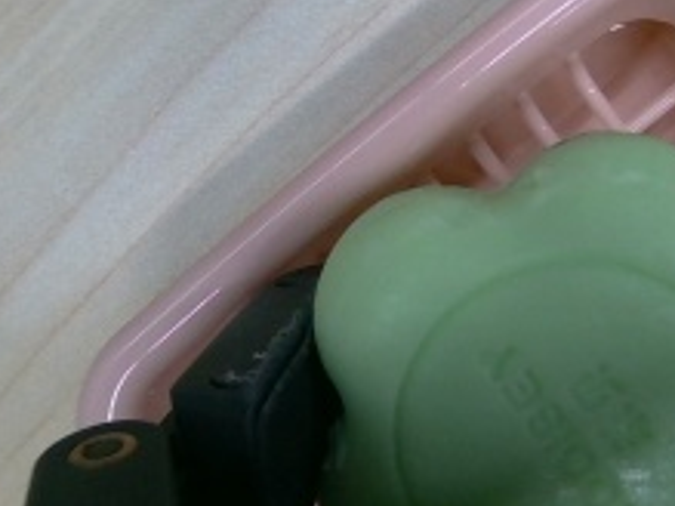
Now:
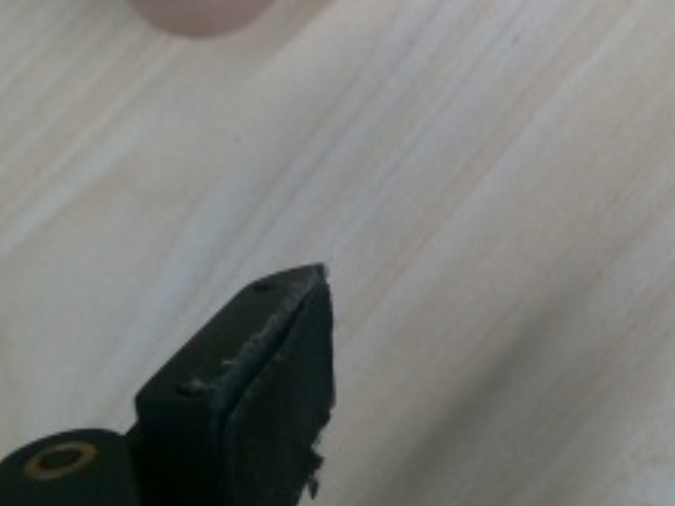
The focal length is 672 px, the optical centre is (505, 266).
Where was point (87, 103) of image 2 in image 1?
out of view
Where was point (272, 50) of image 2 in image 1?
out of view
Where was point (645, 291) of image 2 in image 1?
out of view
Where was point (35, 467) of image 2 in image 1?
on the gripper
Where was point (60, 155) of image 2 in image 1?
out of view
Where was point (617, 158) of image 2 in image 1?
out of view
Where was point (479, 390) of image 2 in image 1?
out of view
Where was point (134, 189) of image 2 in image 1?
out of view
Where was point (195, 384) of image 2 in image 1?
on the gripper
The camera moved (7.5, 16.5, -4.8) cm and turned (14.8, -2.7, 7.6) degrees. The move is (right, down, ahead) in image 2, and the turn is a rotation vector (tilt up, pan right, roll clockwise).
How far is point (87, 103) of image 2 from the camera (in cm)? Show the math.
Same point in image 1: out of view, so can't triangulate
Depth ≈ 15.9 cm
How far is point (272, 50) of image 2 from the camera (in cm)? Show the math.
Same point in image 1: out of view, so can't triangulate
Depth ≈ 16.1 cm
